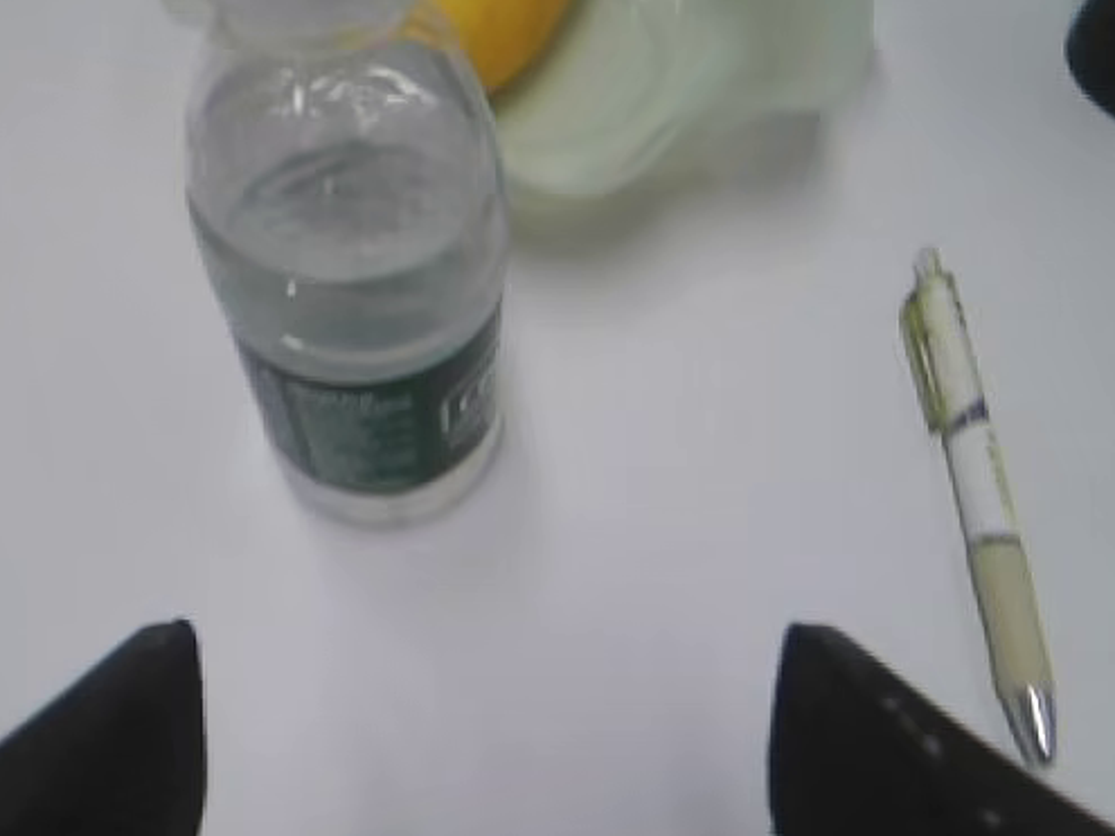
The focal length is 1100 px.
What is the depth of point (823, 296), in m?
0.32
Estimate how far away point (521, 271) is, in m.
0.32
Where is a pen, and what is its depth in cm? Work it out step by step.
Position in the image: (933, 321)
Edge pixels: (916, 260), (1048, 762)
Span in pixels = sqrt((1048 - 916)^2 + (762 - 260)^2) = 519 px
Real span ≈ 14.0 cm
Distance from the camera = focal length * real span / span in pixels = 1100 * 14.0 / 519 = 29.7 cm
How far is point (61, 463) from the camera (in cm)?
28.8
